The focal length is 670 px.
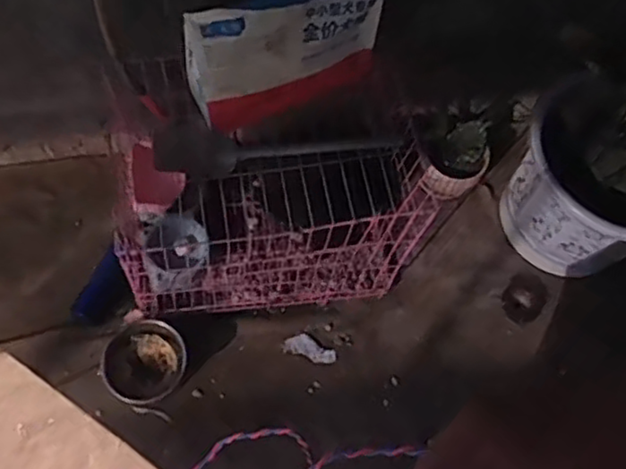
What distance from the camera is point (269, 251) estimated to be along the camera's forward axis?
130.7 centimetres

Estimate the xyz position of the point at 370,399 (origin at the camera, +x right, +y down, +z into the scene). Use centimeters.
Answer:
(11.7, 33.4, 136.4)

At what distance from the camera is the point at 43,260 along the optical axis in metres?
1.432

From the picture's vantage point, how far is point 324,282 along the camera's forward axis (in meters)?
1.338

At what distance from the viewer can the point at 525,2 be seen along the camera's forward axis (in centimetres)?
111.7

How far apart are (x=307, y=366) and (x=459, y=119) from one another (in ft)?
2.098

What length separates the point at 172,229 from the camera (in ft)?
4.553

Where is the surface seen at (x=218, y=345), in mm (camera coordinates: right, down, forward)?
(-187, 220, 1346)

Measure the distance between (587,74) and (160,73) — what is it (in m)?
0.785

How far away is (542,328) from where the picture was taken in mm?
1414

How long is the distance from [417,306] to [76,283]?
73.0 cm

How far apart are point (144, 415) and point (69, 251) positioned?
1.296 ft

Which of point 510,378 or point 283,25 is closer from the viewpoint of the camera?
point 283,25

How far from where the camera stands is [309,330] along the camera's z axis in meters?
1.369

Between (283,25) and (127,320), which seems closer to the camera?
(283,25)

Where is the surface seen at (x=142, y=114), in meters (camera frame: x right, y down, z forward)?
(-0.331, -0.236, 1.299)

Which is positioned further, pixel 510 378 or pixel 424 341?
pixel 424 341

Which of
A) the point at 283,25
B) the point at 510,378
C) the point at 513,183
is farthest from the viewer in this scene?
the point at 513,183

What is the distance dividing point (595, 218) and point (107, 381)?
94.8 cm

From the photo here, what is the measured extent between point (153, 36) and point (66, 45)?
215mm

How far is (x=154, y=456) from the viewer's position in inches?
50.62

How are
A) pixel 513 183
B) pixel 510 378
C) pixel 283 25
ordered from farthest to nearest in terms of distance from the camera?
pixel 513 183
pixel 510 378
pixel 283 25

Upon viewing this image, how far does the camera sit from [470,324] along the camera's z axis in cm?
143.7
